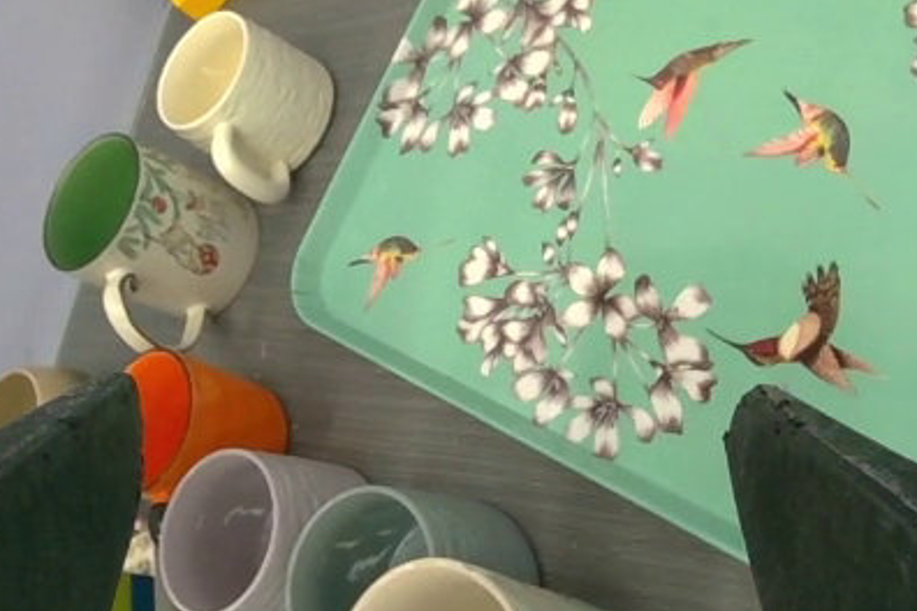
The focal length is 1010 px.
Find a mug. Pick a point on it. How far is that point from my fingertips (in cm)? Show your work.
Where the fingertips would meet: at (432, 404), depth: about 14.9 cm
Mug: at (244, 91), depth: about 66.6 cm
Forward = object depth - fingertip depth = 66.6 - 14.9 = 51.7 cm
Right of the fingertips: about -13.6 cm
Down from the fingertips: about -14.5 cm
Total distance = sqrt(forward^2 + right^2 + down^2) = sqrt(51.7^2 + (-13.6)^2 + (-14.5)^2) = 55.4 cm
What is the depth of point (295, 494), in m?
0.524
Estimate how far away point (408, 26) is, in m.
0.706
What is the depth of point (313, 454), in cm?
62.4
